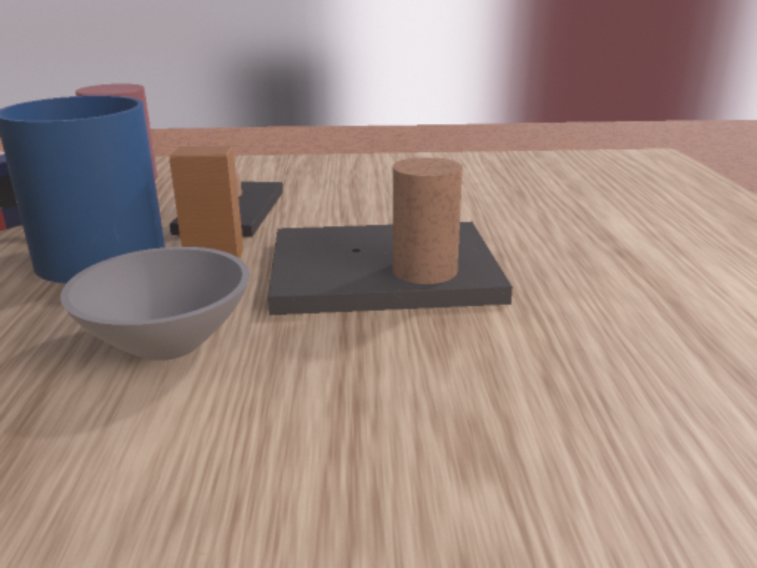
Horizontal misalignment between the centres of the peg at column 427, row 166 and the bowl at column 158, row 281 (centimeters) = 15
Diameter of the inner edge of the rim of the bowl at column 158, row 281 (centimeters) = 8
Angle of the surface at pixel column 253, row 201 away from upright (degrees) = 90
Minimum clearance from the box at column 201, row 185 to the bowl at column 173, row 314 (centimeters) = 5
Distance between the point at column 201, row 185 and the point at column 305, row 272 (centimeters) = 9
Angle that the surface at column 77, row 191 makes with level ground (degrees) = 90
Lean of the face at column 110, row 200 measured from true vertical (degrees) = 0
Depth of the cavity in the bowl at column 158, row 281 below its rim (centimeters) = 3
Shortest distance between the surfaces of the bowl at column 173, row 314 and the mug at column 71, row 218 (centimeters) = 5
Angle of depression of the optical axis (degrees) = 26
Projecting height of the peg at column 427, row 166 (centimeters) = 6
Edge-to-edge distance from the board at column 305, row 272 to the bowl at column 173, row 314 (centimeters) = 2
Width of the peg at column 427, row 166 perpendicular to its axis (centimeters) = 4
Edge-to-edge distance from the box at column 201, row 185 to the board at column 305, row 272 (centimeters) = 2
